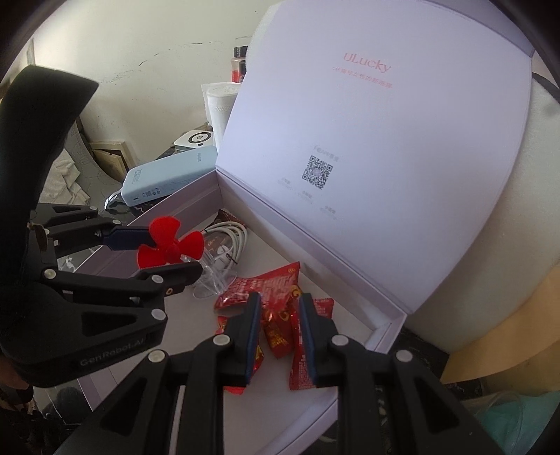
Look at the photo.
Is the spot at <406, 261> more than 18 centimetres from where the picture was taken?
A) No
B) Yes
A)
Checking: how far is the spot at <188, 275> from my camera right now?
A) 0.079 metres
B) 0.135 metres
B)
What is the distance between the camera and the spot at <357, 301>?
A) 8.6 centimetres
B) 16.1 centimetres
B)
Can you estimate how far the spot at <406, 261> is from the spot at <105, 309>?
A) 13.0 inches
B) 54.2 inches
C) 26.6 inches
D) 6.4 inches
D)
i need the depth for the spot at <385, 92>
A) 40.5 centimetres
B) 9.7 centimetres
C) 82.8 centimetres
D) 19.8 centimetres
B)
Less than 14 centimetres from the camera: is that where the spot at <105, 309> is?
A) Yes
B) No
A)
